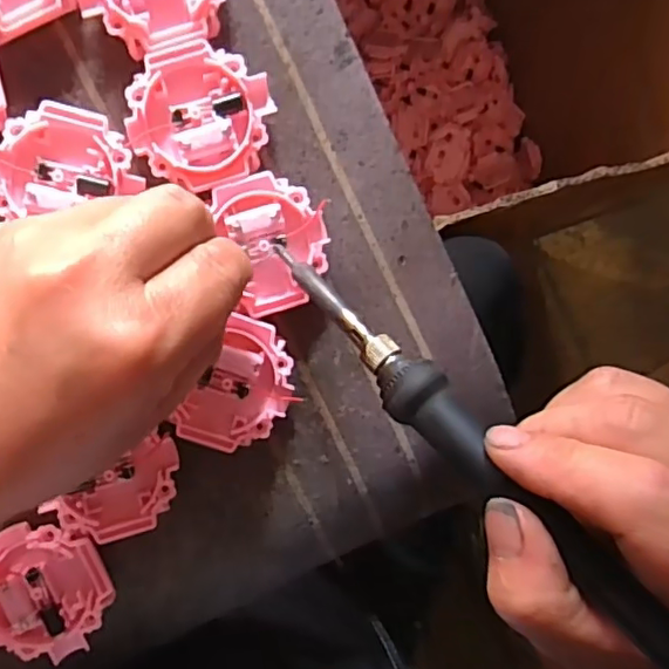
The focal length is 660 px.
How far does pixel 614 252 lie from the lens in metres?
1.041

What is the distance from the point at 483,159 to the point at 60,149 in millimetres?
692

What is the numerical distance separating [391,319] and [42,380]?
153 millimetres

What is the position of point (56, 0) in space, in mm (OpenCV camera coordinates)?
(-102, -122, 240)

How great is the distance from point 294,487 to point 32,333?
14.3 centimetres

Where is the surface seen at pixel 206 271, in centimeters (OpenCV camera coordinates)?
(-3.8, -1.8, 19.2)

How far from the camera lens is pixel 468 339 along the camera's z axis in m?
0.290

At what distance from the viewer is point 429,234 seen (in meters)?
0.284

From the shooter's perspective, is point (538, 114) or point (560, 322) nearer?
point (538, 114)

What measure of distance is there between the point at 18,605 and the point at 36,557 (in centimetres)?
1.9

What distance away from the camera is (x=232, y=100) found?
0.250 metres

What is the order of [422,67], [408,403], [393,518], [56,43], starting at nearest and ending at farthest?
[408,403] < [56,43] < [393,518] < [422,67]

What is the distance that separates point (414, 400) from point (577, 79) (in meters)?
0.687

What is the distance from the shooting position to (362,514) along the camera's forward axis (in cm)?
29.2

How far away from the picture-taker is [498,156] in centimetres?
85.2

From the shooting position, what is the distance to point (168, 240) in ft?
0.618

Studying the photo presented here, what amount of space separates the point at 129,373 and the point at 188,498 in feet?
0.374

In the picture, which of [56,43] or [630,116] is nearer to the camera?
[56,43]

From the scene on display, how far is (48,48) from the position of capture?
0.251 m

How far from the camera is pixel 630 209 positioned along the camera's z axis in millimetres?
1012

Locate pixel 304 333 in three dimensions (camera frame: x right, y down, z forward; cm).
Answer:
(-1.3, 0.0, 27.3)

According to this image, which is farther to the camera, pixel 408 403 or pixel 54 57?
pixel 54 57

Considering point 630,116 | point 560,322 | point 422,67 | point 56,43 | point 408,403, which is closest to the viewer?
point 408,403
